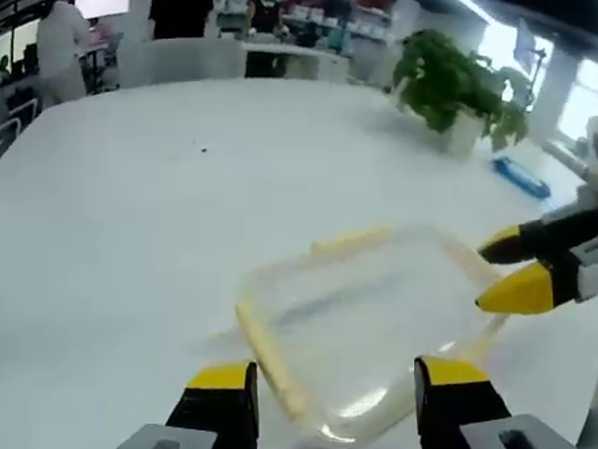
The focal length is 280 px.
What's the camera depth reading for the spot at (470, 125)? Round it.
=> 54cm
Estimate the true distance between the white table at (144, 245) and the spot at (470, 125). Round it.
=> 67cm
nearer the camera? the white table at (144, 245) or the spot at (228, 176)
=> the white table at (144, 245)
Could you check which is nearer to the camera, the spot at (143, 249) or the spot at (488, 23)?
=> the spot at (143, 249)
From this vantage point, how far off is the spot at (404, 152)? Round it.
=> 54cm
